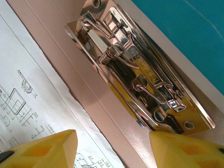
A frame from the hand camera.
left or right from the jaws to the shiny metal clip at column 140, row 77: right
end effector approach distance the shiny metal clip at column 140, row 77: 0.006 meters
